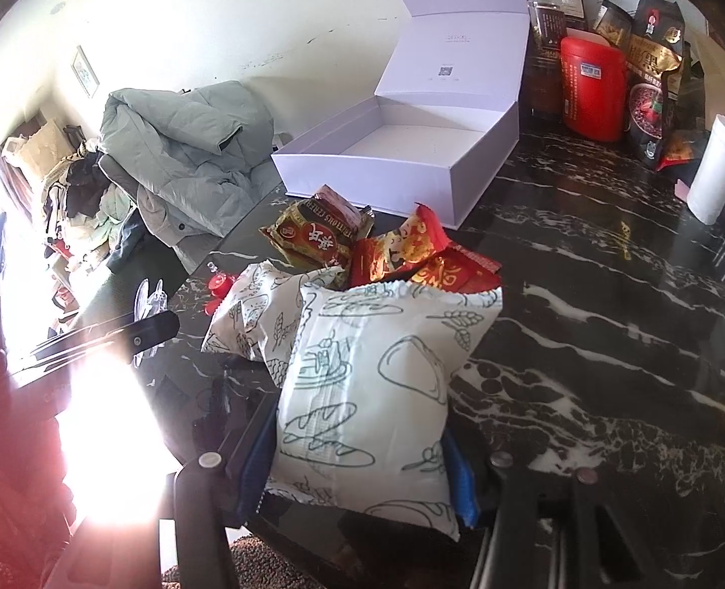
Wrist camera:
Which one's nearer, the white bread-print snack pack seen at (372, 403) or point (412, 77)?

The white bread-print snack pack seen at (372, 403).

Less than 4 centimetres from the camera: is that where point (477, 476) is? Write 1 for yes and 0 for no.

0

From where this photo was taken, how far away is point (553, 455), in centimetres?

12.4 centimetres.

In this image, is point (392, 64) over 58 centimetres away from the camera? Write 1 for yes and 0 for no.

0

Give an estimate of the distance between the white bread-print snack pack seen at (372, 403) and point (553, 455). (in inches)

4.6 inches.

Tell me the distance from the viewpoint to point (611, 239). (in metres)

0.204 metres.

